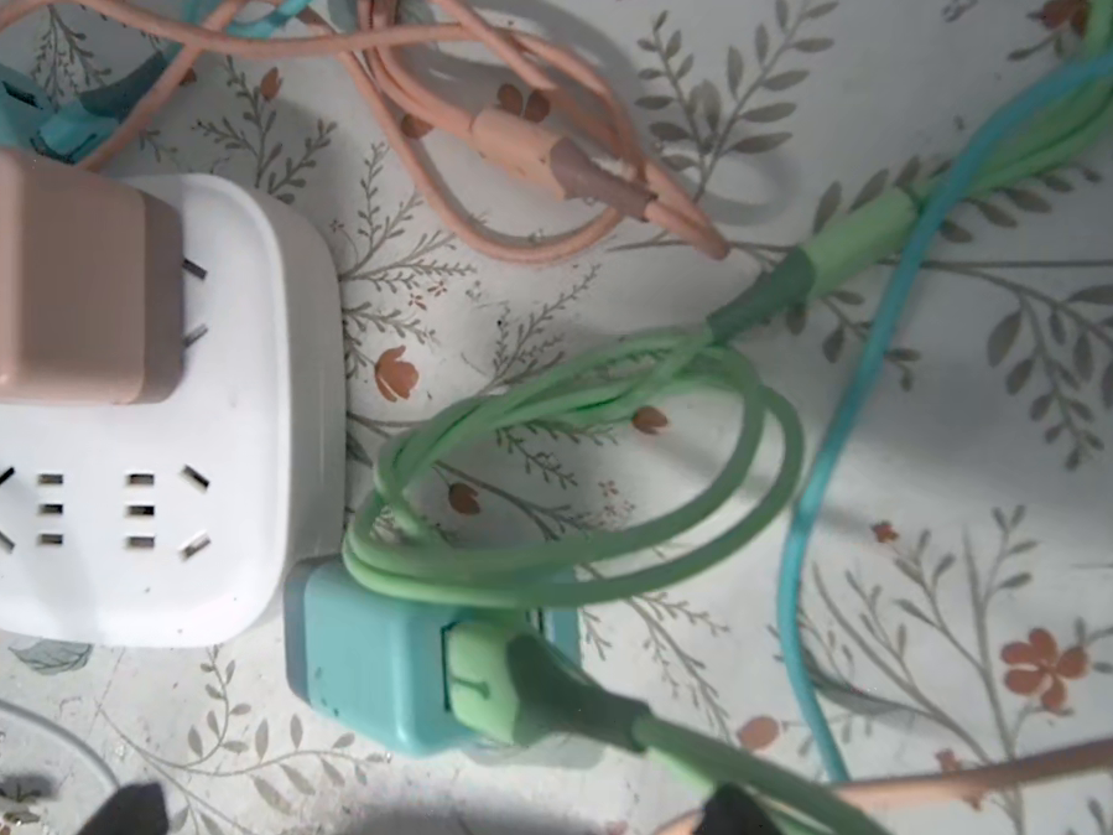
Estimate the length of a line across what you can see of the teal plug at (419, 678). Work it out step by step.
Physical size ≈ 2.3 cm
Opposite edges: (403, 755), (435, 605)
Size in the image = √((435 − 403)² + (755 − 605)²) = 153 px
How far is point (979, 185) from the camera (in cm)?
15.6
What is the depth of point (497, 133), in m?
0.166
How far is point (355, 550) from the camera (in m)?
0.139
